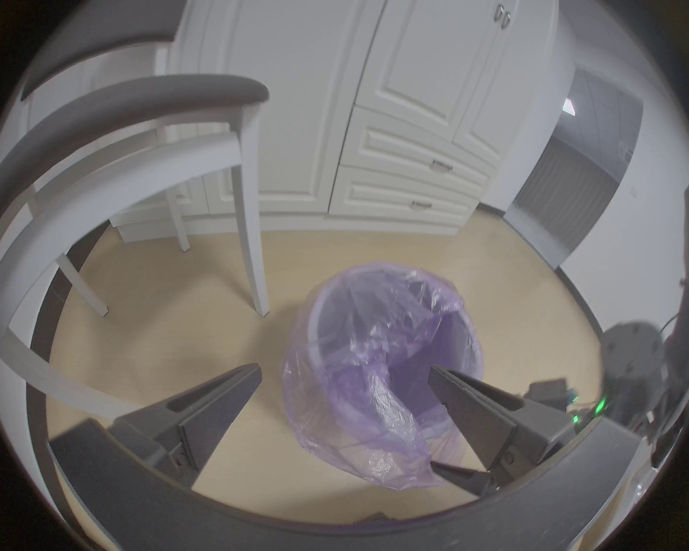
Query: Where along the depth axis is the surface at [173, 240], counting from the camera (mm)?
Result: I'd estimate 504 millimeters.
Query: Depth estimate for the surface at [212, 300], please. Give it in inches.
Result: Approximately 16.4 inches.
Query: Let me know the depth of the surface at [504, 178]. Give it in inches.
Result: Somewhere near 54.8 inches.
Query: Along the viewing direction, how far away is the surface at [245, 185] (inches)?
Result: Roughly 7.9 inches from the viewpoint.
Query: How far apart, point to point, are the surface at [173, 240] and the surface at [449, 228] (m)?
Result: About 1.255 meters.
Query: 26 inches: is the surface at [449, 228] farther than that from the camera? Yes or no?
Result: yes
